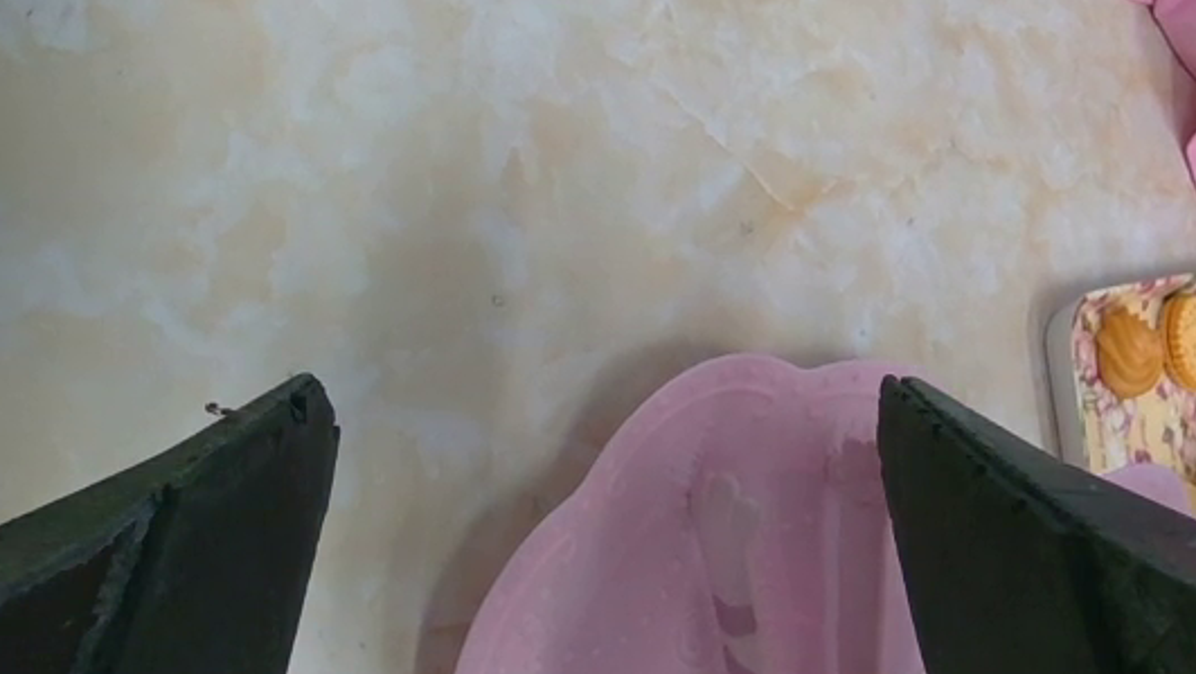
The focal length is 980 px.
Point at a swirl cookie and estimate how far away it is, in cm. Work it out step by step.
Position in the image: (1127, 341)
Edge pixels: (1129, 309), (1129, 397)
Size in the image = 397 - 309 = 88 px
Actual size ≈ 4.0 cm
Distance = focal length * actual size / size in the image = 980 * 4.0 / 88 = 44.5 cm
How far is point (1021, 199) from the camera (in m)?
0.43
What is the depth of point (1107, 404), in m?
0.44
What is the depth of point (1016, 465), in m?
0.10
